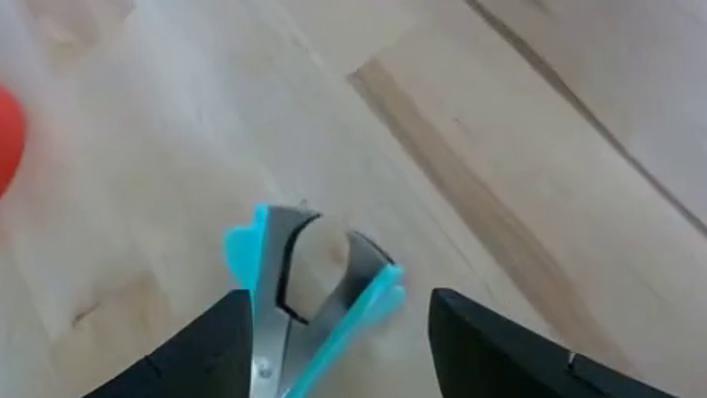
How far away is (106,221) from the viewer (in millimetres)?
172

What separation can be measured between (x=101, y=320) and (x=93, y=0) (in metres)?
0.128

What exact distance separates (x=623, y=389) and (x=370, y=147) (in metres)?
0.106

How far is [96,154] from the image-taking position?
0.592ft

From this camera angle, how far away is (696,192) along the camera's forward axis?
14.0 centimetres

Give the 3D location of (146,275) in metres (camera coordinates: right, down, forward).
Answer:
(-0.067, 0.025, 0.162)

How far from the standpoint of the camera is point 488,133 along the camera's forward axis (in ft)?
0.509

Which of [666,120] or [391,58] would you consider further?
[391,58]

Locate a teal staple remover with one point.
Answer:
[306,315]

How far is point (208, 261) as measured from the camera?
160 mm

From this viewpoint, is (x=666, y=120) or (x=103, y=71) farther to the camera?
(x=103, y=71)

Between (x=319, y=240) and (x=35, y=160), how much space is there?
0.116m

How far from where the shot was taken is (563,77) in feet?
0.512

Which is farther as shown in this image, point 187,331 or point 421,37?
point 421,37

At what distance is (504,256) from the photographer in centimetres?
14.4

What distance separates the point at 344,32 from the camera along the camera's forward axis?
0.175 meters

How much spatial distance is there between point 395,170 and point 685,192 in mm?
74

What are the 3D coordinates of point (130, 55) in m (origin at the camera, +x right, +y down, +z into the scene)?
(-0.084, -0.054, 0.191)
